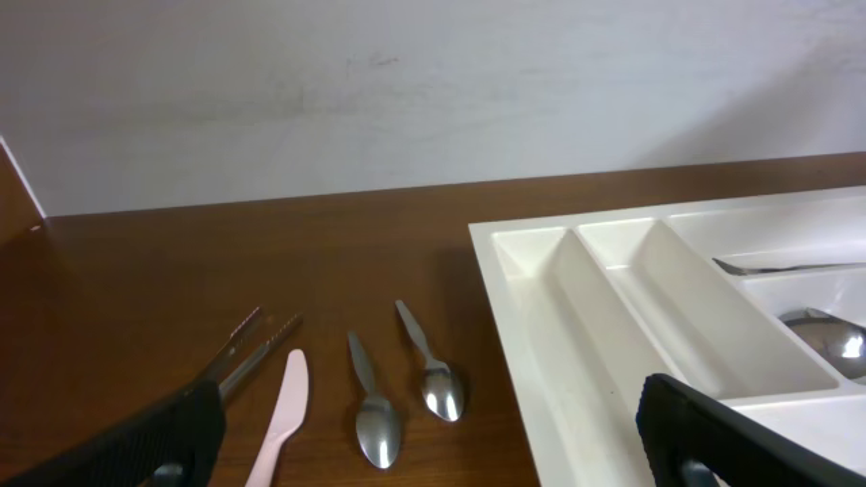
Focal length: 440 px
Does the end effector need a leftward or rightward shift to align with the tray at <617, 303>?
right

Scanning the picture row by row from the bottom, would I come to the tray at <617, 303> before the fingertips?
no

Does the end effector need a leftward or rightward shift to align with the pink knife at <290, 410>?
left

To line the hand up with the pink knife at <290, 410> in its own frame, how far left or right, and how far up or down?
left by 9.9 cm, then down by 16.4 cm

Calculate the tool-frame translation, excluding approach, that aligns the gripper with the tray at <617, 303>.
right by 12.8 cm, then down by 10.0 cm

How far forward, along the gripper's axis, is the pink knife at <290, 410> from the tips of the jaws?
approx. 15.0 cm

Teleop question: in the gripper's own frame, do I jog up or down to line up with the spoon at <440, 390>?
down

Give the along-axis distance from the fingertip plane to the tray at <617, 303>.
approx. 18.7 cm

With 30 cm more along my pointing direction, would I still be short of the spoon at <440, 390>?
no

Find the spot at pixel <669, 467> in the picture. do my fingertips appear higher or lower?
higher

